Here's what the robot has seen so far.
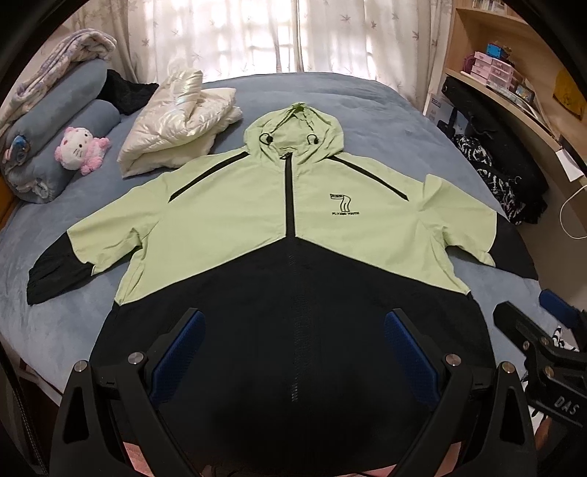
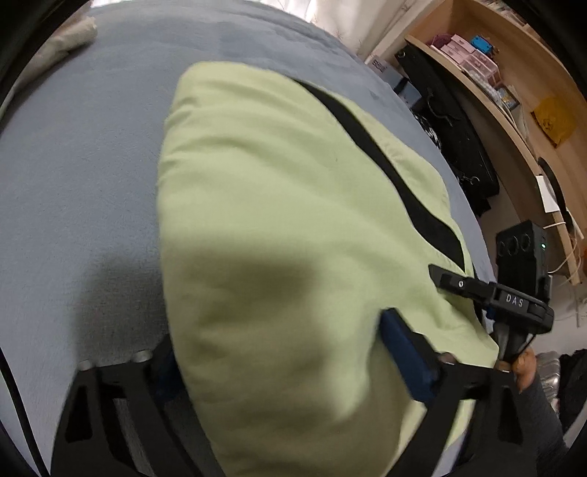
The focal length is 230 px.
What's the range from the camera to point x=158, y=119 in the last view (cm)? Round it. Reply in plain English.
I'd estimate 13 centimeters.
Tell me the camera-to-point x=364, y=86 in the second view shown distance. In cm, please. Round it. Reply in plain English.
Roughly 38 centimeters.
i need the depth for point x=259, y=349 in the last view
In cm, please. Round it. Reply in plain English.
7 centimeters from the camera.
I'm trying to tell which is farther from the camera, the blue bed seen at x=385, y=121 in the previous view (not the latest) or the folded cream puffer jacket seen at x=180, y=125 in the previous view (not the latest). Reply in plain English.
The blue bed sits farther back.
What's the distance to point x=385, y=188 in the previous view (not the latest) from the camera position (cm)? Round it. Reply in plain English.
Close to 41 centimeters.
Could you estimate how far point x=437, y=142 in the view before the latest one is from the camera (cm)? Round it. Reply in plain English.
Roughly 57 centimeters.
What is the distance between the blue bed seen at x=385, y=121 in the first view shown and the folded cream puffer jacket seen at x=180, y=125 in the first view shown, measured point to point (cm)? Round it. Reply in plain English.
About 62 centimeters.
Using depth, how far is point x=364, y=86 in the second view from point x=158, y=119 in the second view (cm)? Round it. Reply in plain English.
It comes to 44 centimeters.
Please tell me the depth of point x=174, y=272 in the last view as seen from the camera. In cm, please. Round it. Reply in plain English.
Roughly 7 centimeters.
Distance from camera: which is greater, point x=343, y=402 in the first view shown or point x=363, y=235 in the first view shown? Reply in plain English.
Point x=363, y=235 in the first view shown is farther.
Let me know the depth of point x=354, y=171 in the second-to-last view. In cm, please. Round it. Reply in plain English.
The depth is 44 centimeters.
